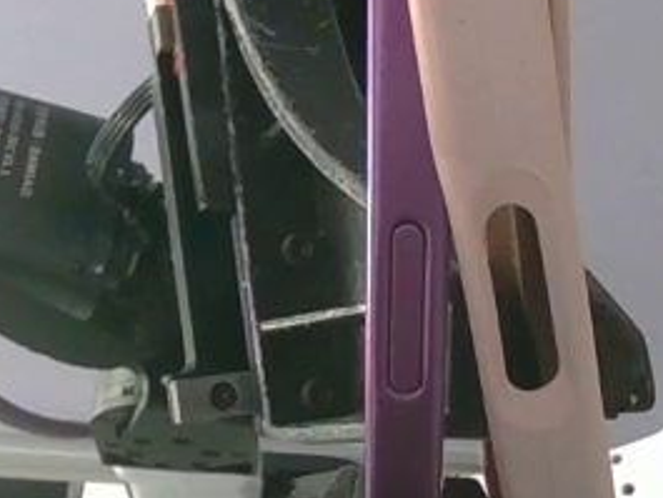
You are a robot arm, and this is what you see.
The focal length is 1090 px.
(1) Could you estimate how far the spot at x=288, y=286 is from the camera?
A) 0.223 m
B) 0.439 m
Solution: A
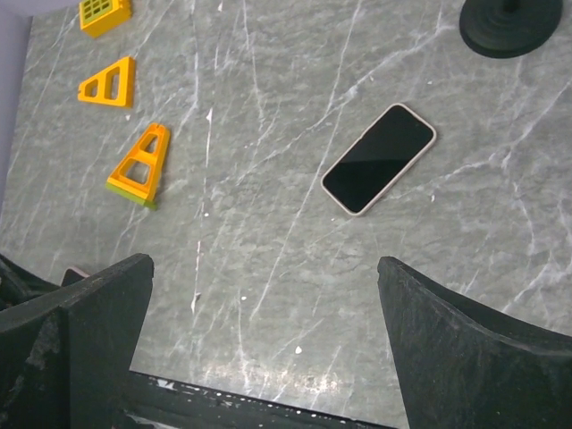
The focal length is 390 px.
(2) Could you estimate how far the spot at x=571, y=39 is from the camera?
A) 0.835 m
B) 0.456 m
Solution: B
